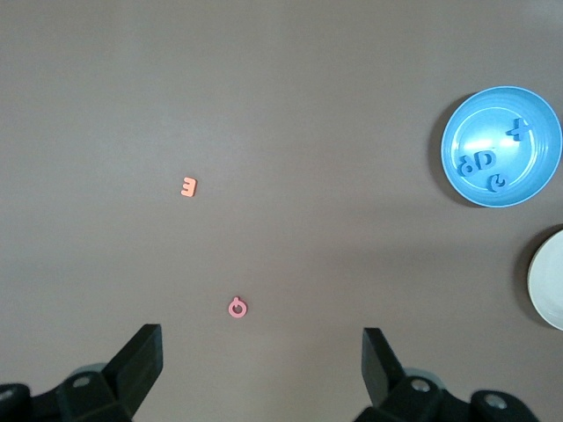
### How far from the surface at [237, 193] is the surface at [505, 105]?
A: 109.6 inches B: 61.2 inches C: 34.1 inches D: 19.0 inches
D: 19.0 inches

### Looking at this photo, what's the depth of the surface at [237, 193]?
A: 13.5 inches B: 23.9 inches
B: 23.9 inches

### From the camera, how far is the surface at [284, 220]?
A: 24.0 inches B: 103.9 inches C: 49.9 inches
A: 24.0 inches

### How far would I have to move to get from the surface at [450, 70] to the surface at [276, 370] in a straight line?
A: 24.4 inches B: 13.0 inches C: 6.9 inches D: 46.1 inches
A: 24.4 inches

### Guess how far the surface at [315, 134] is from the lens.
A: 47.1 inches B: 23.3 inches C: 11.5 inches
B: 23.3 inches

